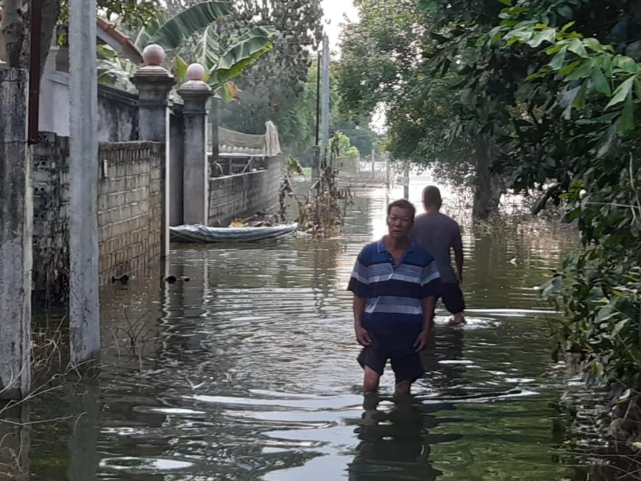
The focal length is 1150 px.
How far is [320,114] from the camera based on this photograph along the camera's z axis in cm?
5778

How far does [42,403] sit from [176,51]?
40.0m

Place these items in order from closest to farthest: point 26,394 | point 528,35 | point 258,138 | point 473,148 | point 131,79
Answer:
point 528,35
point 26,394
point 131,79
point 473,148
point 258,138

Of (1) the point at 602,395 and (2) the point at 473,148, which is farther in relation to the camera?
(2) the point at 473,148

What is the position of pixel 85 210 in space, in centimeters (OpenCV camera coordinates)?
(-197, -26, 962)

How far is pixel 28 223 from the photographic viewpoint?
8.71 m

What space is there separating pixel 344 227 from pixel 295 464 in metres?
22.0

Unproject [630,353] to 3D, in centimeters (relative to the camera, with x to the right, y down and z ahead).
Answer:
(180, 66, 676)

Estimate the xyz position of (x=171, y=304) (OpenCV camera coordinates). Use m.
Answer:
(-1.93, 0.82, 14.84)

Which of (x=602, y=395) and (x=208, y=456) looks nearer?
(x=208, y=456)

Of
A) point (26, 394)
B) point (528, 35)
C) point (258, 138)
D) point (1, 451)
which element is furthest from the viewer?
point (258, 138)

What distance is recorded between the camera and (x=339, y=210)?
28.2 m

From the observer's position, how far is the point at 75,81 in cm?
954

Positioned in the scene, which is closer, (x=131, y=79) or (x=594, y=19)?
(x=594, y=19)

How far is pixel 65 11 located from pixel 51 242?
196 inches

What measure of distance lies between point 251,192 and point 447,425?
26.1 meters

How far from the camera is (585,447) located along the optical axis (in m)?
7.66

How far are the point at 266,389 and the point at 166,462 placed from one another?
2470mm

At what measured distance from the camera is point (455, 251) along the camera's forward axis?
12.3 meters

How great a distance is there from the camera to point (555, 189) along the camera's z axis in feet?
28.3

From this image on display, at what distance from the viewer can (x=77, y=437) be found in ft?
25.5

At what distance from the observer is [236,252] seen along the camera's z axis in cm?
2239

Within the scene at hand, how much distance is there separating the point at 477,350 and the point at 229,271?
7922 mm
